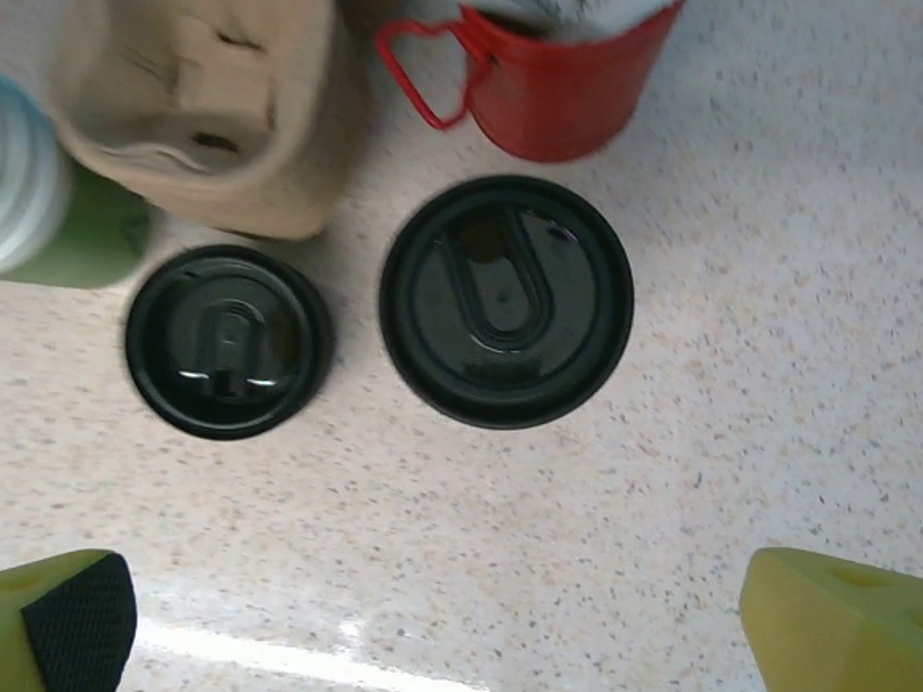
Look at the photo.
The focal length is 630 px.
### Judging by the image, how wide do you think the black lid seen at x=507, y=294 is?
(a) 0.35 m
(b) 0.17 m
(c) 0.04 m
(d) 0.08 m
d

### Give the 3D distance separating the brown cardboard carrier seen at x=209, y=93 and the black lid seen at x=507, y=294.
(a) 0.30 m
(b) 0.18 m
b

